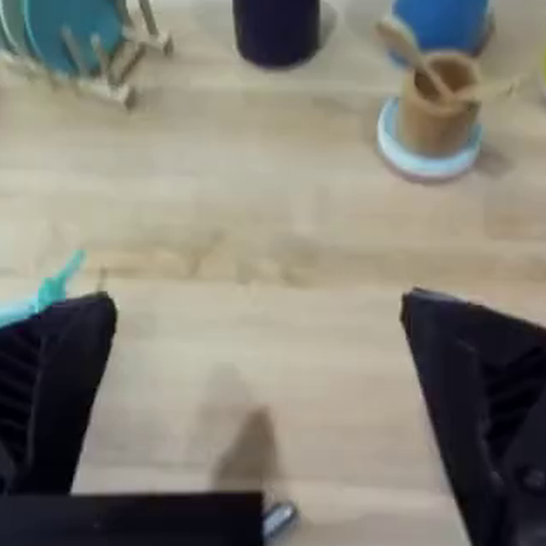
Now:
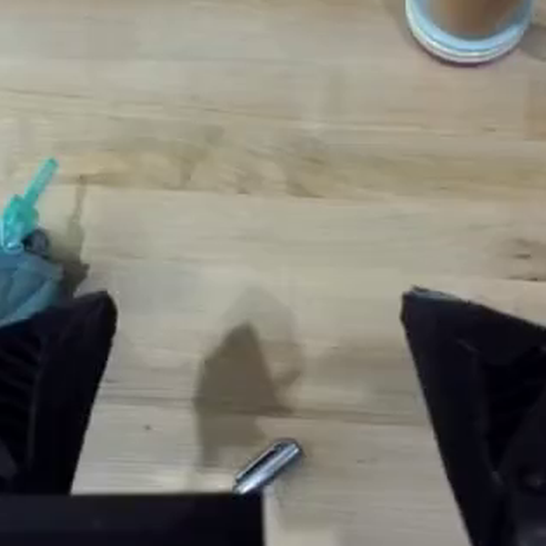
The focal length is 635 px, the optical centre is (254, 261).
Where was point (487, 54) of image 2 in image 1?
[448, 173]
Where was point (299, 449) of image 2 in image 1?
[295, 512]
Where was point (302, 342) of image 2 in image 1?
[297, 415]
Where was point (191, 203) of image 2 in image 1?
[198, 292]
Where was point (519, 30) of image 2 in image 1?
[472, 153]
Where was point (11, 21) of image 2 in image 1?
[51, 146]
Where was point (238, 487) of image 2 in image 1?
out of view
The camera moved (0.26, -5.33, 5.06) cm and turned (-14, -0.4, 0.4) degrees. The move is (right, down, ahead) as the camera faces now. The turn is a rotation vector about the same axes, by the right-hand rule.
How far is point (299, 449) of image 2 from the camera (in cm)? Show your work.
Same point in image 1: (295, 512)
Lens distortion: small
With the camera's turn undone = (295, 512) rotated by (14, 0.4, -0.4) degrees = (298, 345)
Parallax in y = 345 - 449 = -104 px
Pixels from centre = 345 - 261 = 84 px
Depth = (focal length * move down - pixels from centre * move ahead) / parallax = (635 * (-5.33) - 84 * 5.06) / (-104) = (-3384.55 - 425.04) / (-104) = -3809.59 / (-104) = 36.6 cm
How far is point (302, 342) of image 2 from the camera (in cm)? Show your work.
Same point in image 1: (297, 415)
Lens distortion: small
With the camera's turn undone = (297, 415) rotated by (14, 0.4, -0.4) degrees = (301, 257)
Parallax in y = 257 - 342 = -85 px
Pixels from centre = 257 - 261 = -4 px
Depth = (focal length * move down - pixels from centre * move ahead) / parallax = (635 * (-5.33) - (-4) * 5.06) / (-85) = (-3384.55 - (-20.24)) / (-85) = -3364.31 / (-85) = 39.6 cm
